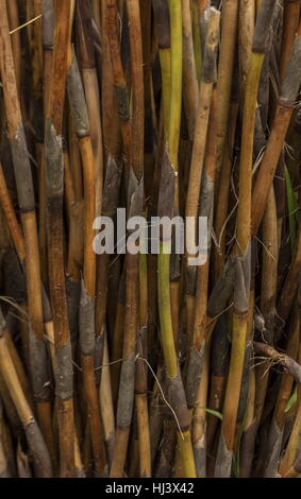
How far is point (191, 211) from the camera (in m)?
0.560
